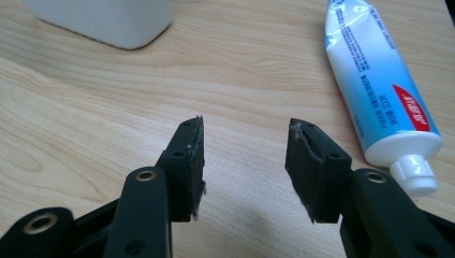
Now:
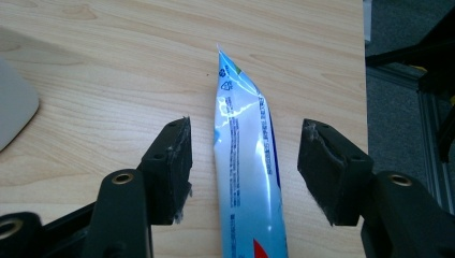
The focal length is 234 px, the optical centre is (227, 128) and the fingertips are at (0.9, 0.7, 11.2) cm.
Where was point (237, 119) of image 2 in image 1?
[348, 26]
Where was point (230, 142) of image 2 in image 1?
[343, 40]
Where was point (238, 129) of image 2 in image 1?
[351, 31]
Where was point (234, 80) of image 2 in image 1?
out of view
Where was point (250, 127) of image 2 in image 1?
[364, 28]
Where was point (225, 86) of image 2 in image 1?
[337, 0]
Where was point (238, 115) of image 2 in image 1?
[350, 22]
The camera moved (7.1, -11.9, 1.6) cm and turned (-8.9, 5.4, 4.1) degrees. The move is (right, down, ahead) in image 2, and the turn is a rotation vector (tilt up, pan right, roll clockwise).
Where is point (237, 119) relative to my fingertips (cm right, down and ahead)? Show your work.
Same point in image 1: (348, 26)
Lens distortion: small
Corrected for the turn = (348, 26) rotated by (8.9, -5.4, -4.1) degrees = (321, -23)
Disparity in y = -23 − 119 = -142 px
Pixels from centre = -23 − 128 = -151 px
Depth = (focal length × move down − pixels from centre × move ahead) / disparity = (234 × (-11.9) − (-151) × 1.6) / (-142) = (-2784.6 − (-241.6)) / (-142) = -2543 / (-142) = 17.9 cm
Right of the camera = (x − centre x) × depth / focal length = (237 − 227) × 17.9 / 234 = 0.8 cm
Down from the camera = (y − centre y) × depth / focal length = (119 − 128) × 17.9 / 234 = -0.7 cm
From the fingertips = (right, down, depth) − fingertips = (0.8, -0.7, 17.9) − (0.9, 0.7, 11.2) = (-0.1, -1.4, 6.7) cm
Between the fingers? no
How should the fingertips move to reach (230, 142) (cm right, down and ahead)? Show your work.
Same point in image 1: (343, 40)
Lens distortion: small
Corrected for the turn = (343, 40) rotated by (8.9, -5.4, -4.1) degrees = (316, -7)
Disparity in y = -7 − 142 = -149 px
Pixels from centre = -7 − 128 = -135 px
Depth = (focal length × move down − pixels from centre × move ahead) / disparity = (234 × (-11.9) − (-135) × 1.6) / (-149) = (-2784.6 − (-216)) / (-149) = -2568.6 / (-149) = 17.2 cm
Right of the camera = (x − centre x) × depth / focal length = (230 − 227) × 17.2 / 234 = 0.2 cm
Down from the camera = (y − centre y) × depth / focal length = (142 − 128) × 17.2 / 234 = 1.0 cm
From the fingertips = (right, down, depth) − fingertips = (0.2, 1.0, 17.2) − (0.9, 0.7, 11.2) = (-0.7, 0.3, 6.0) cm
Between the fingers? no
